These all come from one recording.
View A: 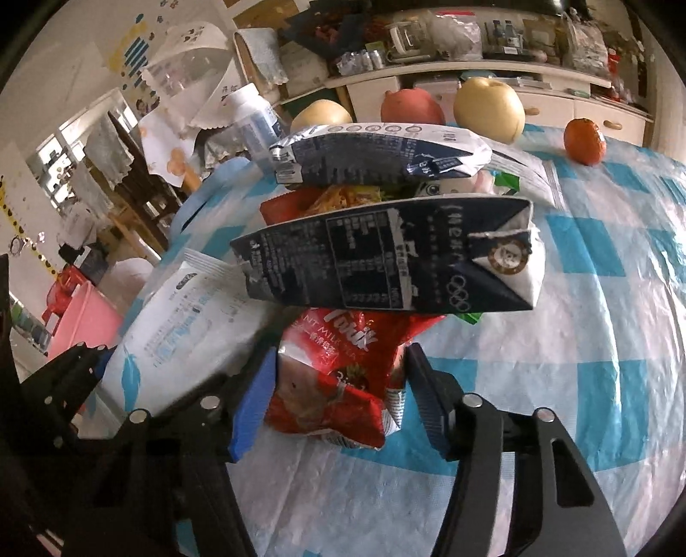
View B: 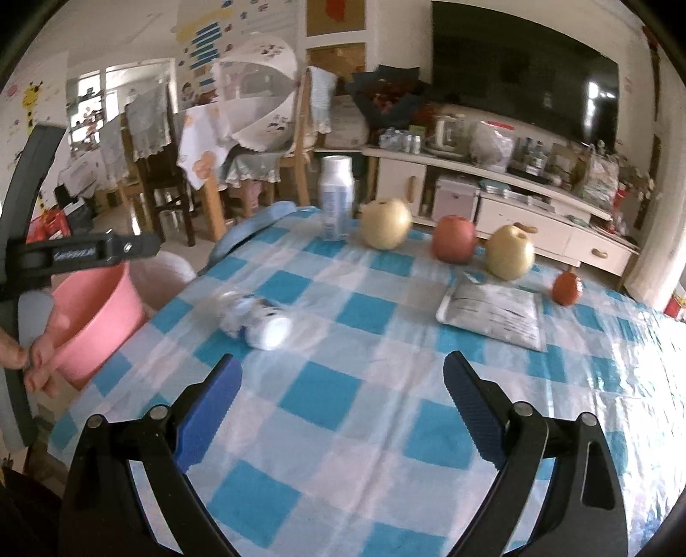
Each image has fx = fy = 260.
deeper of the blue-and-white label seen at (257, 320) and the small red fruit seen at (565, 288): the small red fruit
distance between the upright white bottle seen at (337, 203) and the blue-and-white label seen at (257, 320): 223 mm
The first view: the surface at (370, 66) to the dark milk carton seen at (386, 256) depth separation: 793 mm
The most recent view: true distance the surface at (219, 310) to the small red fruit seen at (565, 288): 458 mm
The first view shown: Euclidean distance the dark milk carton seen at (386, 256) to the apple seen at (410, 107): 228 mm
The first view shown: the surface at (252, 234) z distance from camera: 112 mm
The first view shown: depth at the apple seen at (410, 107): 222 mm
